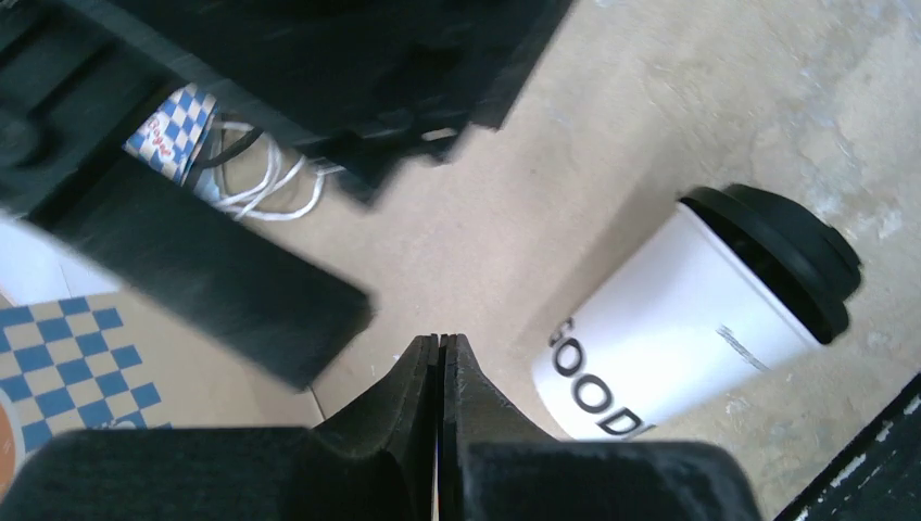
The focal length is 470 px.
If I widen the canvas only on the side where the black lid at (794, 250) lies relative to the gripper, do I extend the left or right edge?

Right

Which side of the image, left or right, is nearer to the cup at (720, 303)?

Right

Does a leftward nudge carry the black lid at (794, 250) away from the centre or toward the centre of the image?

Toward the centre

